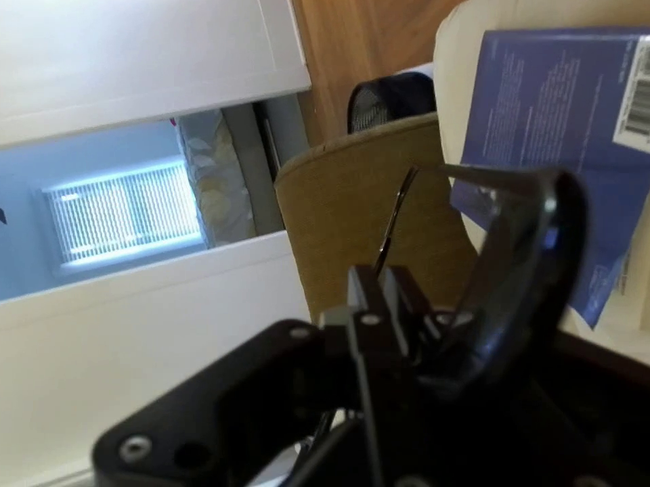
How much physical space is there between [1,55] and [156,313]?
1473mm

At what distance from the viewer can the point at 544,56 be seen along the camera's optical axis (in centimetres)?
32.1

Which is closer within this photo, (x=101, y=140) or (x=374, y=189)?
(x=374, y=189)

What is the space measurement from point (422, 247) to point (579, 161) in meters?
0.435

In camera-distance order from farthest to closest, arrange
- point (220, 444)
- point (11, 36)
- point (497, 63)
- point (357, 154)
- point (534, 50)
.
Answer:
point (11, 36) → point (357, 154) → point (497, 63) → point (534, 50) → point (220, 444)

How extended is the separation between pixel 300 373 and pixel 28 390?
2.695m

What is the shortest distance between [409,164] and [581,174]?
42.7 centimetres

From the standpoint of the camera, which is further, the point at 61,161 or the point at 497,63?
the point at 61,161

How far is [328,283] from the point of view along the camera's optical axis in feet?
2.458

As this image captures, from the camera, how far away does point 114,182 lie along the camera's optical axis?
2627 millimetres

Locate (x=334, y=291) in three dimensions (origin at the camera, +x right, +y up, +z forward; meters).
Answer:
(0.013, -0.072, 0.750)

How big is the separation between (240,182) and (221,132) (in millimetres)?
307

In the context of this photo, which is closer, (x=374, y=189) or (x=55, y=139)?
(x=374, y=189)

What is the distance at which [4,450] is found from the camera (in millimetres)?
2258

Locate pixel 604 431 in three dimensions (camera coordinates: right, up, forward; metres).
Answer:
(0.058, -0.039, 0.109)

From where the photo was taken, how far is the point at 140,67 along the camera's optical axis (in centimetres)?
251.1

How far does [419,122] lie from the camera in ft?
2.312

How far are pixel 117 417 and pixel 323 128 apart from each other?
5.846ft

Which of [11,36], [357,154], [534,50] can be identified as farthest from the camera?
[11,36]

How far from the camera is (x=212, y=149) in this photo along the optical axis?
277.5 centimetres

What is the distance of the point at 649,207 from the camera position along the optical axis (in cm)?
25.4

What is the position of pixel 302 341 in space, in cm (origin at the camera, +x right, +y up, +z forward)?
(-0.5, -2.3, 11.5)

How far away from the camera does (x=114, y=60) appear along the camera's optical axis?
2471mm
